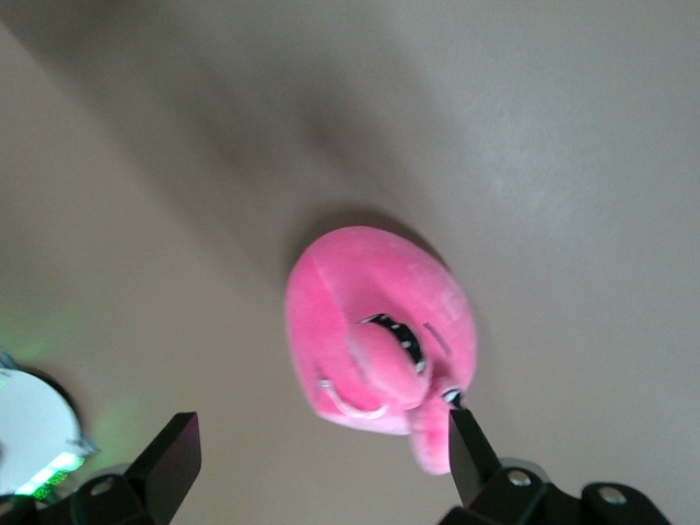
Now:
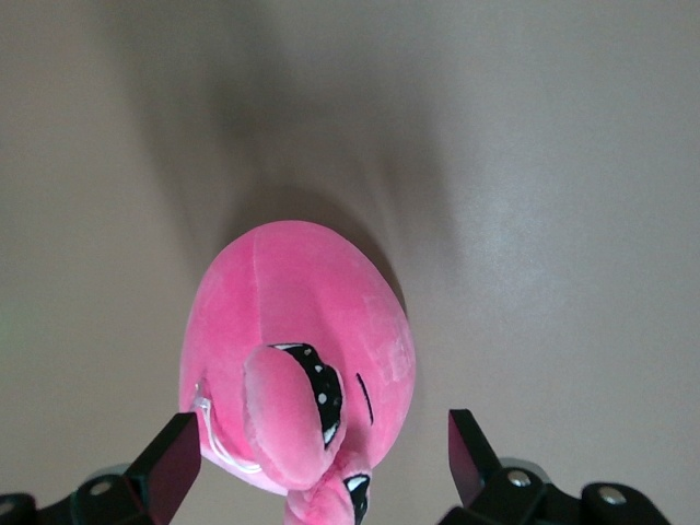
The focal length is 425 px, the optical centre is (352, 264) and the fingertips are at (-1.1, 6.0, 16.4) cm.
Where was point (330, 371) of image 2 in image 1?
[404, 327]
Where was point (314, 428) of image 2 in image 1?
[407, 363]
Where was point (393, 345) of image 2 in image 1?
[444, 294]
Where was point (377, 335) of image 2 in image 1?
[429, 290]
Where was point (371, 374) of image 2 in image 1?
[435, 320]
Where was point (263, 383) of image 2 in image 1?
[363, 346]
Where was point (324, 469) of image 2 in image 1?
[424, 390]
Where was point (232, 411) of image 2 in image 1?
[346, 382]
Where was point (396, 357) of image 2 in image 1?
[450, 301]
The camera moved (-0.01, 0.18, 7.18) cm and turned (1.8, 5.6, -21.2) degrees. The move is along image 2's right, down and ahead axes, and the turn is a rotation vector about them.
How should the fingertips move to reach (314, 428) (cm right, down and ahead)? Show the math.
In image 1: (407, 363)
Lens distortion: small
With the camera's turn undone = (407, 363) rotated by (-1.8, -5.6, 21.2) degrees = (324, 382)
Disparity in y = 382 − 428 = -46 px
Pixels from centre = 382 − 264 = 118 px
Depth = (focal length × move down − pixels from centre × move ahead) / disparity = (425 × 0.18 − 118 × 7.18) / (-46) = (76.5 − 847.24) / (-46) = -770.74 / (-46) = 16.8 cm
Right of the camera = (x − centre x) × depth / focal length = (314 − 352) × 16.8 / 425 = -1.5 cm
Down from the camera = (y − centre y) × depth / focal length = (428 − 264) × 16.8 / 425 = 6.5 cm
Offset = (right, down, depth) − fingertips = (-1.5, 6.5, 16.8) − (-1.1, 6.0, 16.4) = (-0.4, 0.5, 0.4) cm
If I closed now, would that point be between the fingertips? yes
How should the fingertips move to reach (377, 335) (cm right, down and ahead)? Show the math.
In image 1: (429, 290)
Lens distortion: small
With the camera's turn undone = (429, 290) rotated by (-1.8, -5.6, 21.2) degrees = (371, 321)
Disparity in y = 321 − 335 = -14 px
Pixels from centre = 321 − 264 = 57 px
Depth = (focal length × move down − pixels from centre × move ahead) / disparity = (425 × 0.18 − 57 × 7.18) / (-14) = (76.5 − 409.26) / (-14) = -332.76 / (-14) = 23.8 cm
Right of the camera = (x − centre x) × depth / focal length = (377 − 352) × 23.8 / 425 = 1.4 cm
Down from the camera = (y − centre y) × depth / focal length = (335 − 264) × 23.8 / 425 = 4.0 cm
Offset = (right, down, depth) − fingertips = (1.4, 4.0, 23.8) − (-1.1, 6.0, 16.4) = (2.5, -2.0, 7.4) cm
If I closed now, would that point be between the fingertips? no
